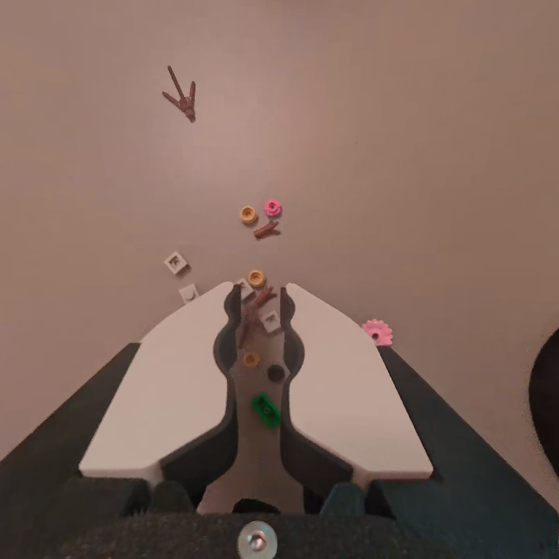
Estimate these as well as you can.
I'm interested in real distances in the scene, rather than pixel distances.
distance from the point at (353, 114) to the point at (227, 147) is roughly 0.06 meters
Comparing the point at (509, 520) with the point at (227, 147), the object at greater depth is the point at (227, 147).
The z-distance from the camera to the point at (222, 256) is 0.16 meters.
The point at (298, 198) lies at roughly 0.16 meters from the camera.
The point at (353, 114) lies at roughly 0.16 meters from the camera.
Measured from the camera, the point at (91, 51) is 0.17 meters away.
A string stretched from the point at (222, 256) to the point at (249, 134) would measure 0.06 meters.
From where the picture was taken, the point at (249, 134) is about 0.17 meters away.
